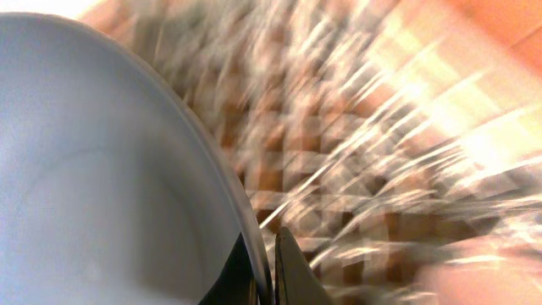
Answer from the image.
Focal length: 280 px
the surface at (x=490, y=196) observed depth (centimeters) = 26.4
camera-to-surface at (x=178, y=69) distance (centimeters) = 30.3
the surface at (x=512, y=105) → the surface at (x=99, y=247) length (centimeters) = 40.2
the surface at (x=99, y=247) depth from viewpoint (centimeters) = 14.8
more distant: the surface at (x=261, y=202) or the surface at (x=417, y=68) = surface at (x=417, y=68)
